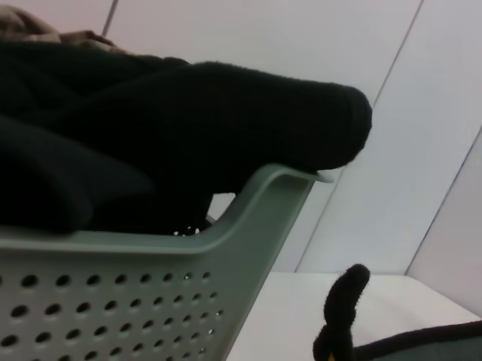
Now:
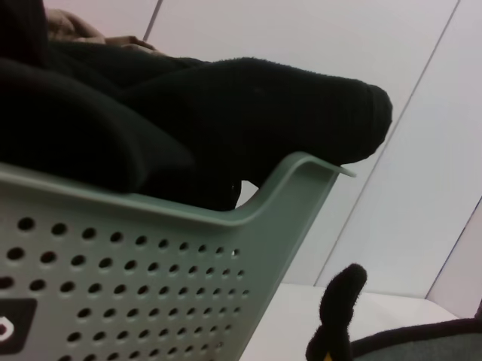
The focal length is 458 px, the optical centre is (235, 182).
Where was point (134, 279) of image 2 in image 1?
[89, 321]
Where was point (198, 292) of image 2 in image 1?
[166, 322]
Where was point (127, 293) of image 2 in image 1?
[82, 337]
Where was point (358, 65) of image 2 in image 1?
[334, 47]
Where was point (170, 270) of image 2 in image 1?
[131, 305]
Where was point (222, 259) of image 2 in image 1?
[191, 285]
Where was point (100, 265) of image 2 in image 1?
[47, 313]
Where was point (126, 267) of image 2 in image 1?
[78, 310]
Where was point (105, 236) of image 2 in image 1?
[49, 282]
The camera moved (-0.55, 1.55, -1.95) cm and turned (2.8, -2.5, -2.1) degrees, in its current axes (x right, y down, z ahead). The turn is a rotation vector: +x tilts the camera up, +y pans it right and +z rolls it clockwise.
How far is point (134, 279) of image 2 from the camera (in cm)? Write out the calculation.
Match in image 1: (89, 321)
Lens distortion: small
With the camera's turn undone = (89, 321) rotated by (-2.8, 2.5, 2.1) degrees = (103, 339)
Shift in y = 339 - 279 = 60 px
Pixels from centre = 339 - 182 = 157 px
Depth = (focal length * move down - pixels from centre * move ahead) / shift = (458 * 1.55 - 157 * (-1.95)) / 60 = (709.9 - (-306.15)) / 60 = 1016.05 / 60 = 16.9 cm
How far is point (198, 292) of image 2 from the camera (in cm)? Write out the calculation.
Match in image 1: (166, 322)
Lens distortion: small
With the camera's turn undone = (166, 322) rotated by (-2.8, 2.5, 2.1) degrees = (180, 344)
Shift in y = 344 - 292 = 52 px
Pixels from centre = 344 - 182 = 162 px
Depth = (focal length * move down - pixels from centre * move ahead) / shift = (458 * 1.55 - 162 * (-1.95)) / 52 = (709.9 - (-315.9)) / 52 = 1025.8 / 52 = 19.7 cm
